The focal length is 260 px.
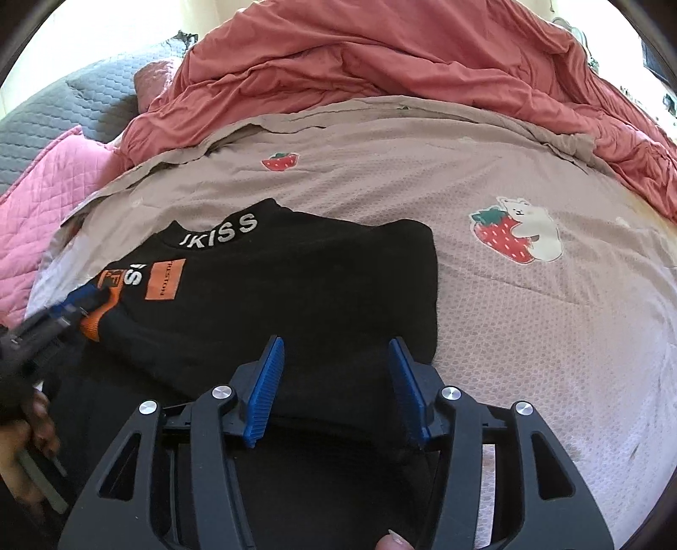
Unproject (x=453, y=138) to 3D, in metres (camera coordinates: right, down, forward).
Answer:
(0.178, -0.212, 0.325)

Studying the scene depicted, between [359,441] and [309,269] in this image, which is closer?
[359,441]

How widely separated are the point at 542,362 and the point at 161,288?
1.044 ft

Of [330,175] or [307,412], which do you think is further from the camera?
[330,175]

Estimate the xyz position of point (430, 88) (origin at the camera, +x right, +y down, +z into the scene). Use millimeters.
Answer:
(167, -337, 348)

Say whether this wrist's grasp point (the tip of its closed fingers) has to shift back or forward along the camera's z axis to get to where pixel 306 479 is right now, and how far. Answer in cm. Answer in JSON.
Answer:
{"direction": "back", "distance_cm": 2.2}

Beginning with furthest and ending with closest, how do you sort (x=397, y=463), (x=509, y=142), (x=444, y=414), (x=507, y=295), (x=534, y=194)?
1. (x=509, y=142)
2. (x=534, y=194)
3. (x=507, y=295)
4. (x=397, y=463)
5. (x=444, y=414)

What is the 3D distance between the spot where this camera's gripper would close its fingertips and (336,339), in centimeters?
2.6

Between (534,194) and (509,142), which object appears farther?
(509,142)

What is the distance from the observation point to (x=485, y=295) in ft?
0.540

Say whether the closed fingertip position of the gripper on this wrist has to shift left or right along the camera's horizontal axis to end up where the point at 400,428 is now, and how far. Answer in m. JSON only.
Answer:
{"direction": "right", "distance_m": 0.031}

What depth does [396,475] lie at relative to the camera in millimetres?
100

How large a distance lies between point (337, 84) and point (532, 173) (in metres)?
0.407

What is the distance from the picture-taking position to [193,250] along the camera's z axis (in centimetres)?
23.8

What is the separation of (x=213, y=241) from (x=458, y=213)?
241 millimetres

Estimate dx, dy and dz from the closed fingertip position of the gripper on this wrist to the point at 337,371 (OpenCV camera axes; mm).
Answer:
(-1, 16, 11)

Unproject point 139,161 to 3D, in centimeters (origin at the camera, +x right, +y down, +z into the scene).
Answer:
(-51.8, -30.6, 48.5)

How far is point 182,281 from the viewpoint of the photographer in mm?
212

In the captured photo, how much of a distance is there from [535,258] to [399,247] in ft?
0.412

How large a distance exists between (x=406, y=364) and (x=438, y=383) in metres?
0.016

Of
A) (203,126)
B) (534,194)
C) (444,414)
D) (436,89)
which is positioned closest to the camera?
(444,414)

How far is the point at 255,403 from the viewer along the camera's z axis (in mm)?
75

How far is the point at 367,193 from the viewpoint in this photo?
10.21 inches

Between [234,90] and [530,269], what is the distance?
22.99 inches

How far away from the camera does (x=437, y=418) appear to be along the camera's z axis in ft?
0.226

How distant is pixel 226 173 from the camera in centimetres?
34.6

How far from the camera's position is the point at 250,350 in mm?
161
